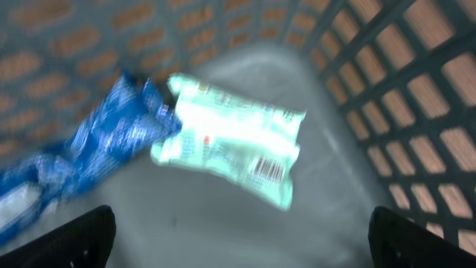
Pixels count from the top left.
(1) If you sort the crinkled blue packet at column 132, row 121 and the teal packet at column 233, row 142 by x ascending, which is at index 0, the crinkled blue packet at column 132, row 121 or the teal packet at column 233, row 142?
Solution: the crinkled blue packet
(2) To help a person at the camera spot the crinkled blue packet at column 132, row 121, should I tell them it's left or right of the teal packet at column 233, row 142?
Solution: left
